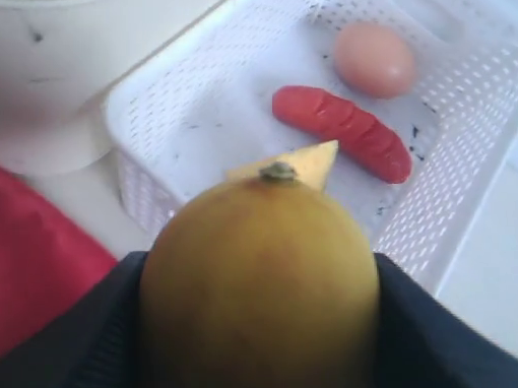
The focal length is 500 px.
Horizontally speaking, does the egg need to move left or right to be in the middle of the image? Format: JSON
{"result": "left"}
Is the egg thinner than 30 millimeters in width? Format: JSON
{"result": false}
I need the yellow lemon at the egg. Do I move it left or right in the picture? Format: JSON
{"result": "right"}
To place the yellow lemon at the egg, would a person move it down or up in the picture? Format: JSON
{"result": "up"}
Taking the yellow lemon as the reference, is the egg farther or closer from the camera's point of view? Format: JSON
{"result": "farther"}
